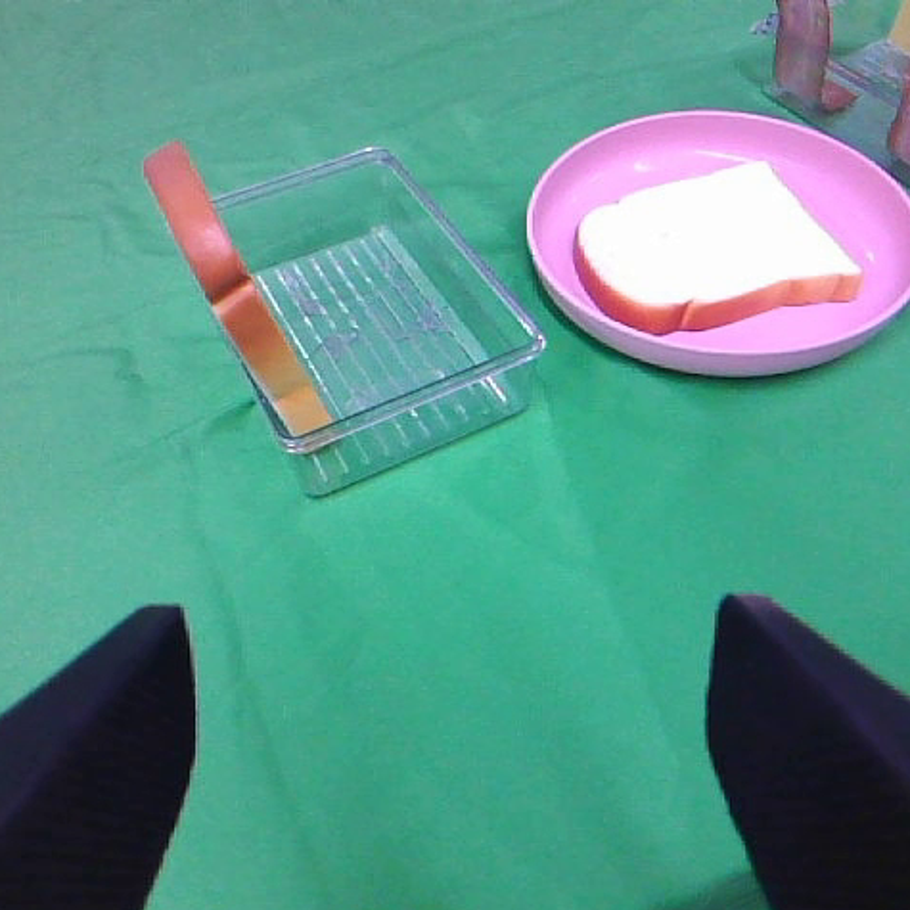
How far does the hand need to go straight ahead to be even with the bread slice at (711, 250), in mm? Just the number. 404
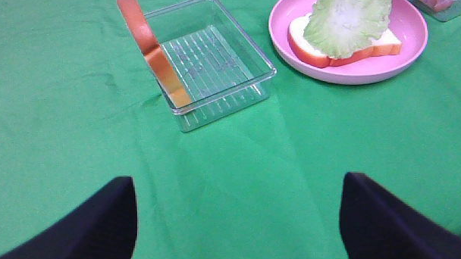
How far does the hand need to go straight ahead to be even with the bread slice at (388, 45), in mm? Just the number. 381
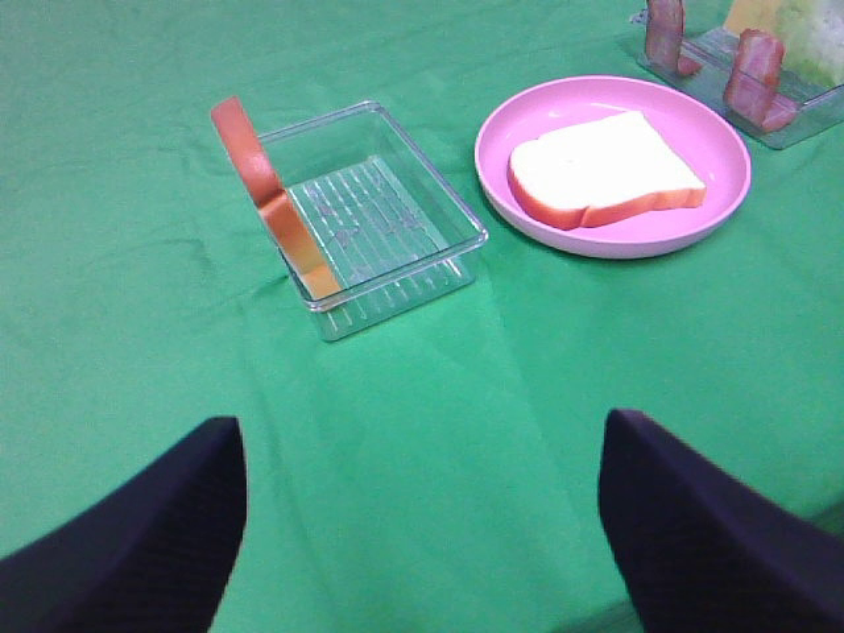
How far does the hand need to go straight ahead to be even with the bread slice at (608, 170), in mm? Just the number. 403
